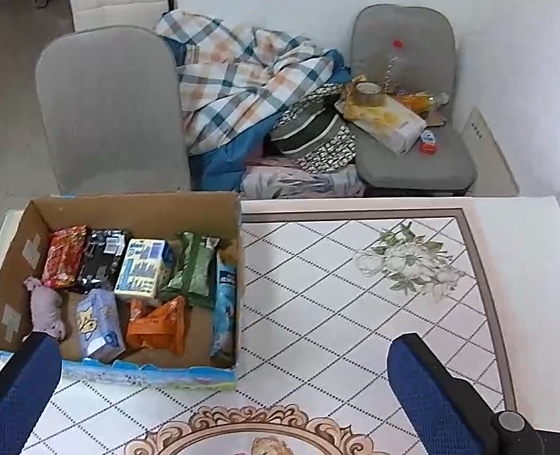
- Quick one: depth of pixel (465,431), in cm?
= 7.4
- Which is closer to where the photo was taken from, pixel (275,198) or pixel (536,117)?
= pixel (536,117)
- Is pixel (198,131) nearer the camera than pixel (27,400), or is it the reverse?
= pixel (27,400)
